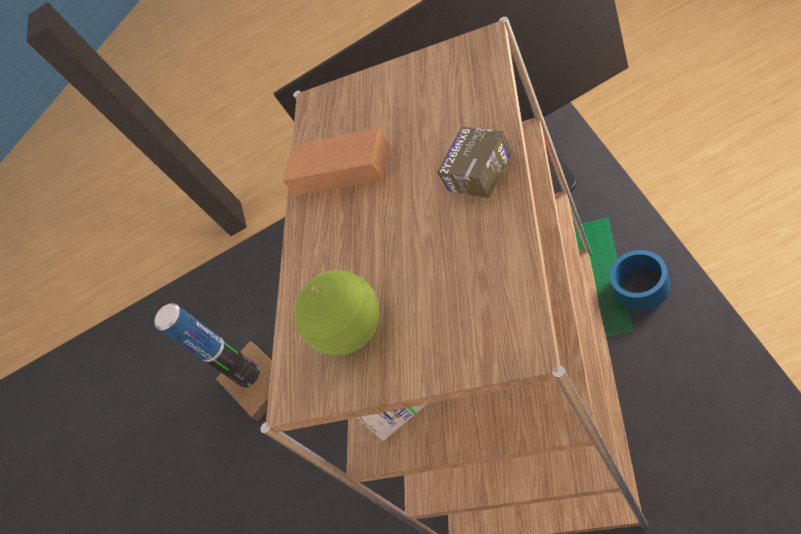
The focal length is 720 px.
which farther the box @ x=475, y=161 vs pixel x=676, y=440 - pixel x=676, y=440
3D dist the can @ x=188, y=331 to the box @ x=475, y=161 - 28.8 in
camera depth of pixel x=176, y=251 - 110.1 in
